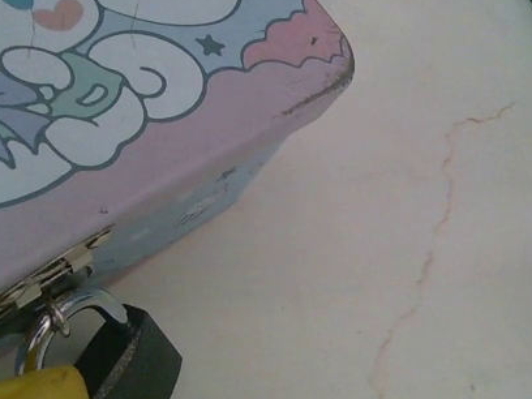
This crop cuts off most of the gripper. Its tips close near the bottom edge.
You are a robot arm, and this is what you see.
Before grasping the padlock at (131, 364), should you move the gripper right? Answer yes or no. No
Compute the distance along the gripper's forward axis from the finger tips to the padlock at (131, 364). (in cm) Approx. 2.1 cm
